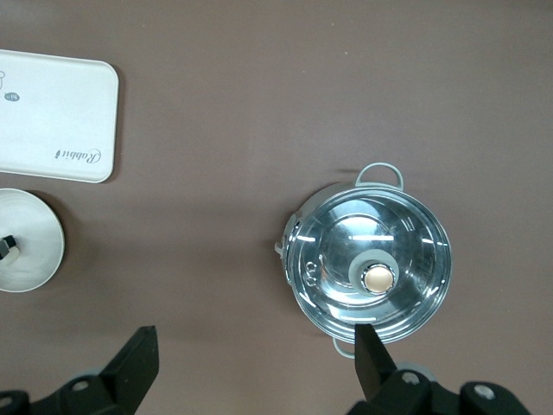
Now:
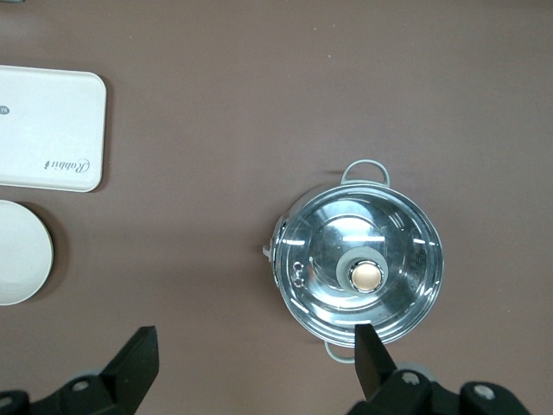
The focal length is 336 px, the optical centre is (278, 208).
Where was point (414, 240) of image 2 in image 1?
[422, 241]
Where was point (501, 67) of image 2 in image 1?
[517, 70]
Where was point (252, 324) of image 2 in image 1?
[260, 317]
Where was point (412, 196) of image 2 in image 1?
[422, 197]
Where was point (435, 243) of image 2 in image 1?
[444, 245]
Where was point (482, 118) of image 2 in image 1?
[495, 121]
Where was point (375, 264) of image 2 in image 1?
[387, 267]
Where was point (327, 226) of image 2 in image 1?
[338, 225]
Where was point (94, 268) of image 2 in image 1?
[105, 258]
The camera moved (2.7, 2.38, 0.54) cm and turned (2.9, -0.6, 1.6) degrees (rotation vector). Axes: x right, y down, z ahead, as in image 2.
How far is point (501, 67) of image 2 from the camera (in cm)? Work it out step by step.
Match in image 1: (517, 70)
Lens distortion: small
Without the rotation = (517, 70) rotated by (-2.9, 0.6, -1.6) degrees = (514, 82)
Disparity in y = 82 − 67 = 15 px
Pixels from centre = 82 − 208 = -126 px
Depth = (focal length × move down − pixels from centre × move ahead) ÷ disparity = (336 × 2.38 − (-126) × 0.54) ÷ 15 = (799.68 − (-68.04)) ÷ 15 = 867.72 ÷ 15 = 57.8 cm
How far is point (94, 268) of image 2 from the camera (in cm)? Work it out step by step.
Match in image 1: (105, 258)
Lens distortion: small
Without the rotation = (105, 258) rotated by (-2.9, 0.6, -1.6) degrees = (110, 280)
Disparity in x = 110 − 94 = 16 px
Pixels from centre = 110 − 278 = -168 px
Depth = (focal length × move right − pixels from centre × move ahead) ÷ disparity = (336 × 2.7 − (-168) × 0.54) ÷ 16 = (907.2 − (-90.72)) ÷ 16 = 997.92 ÷ 16 = 62.4 cm
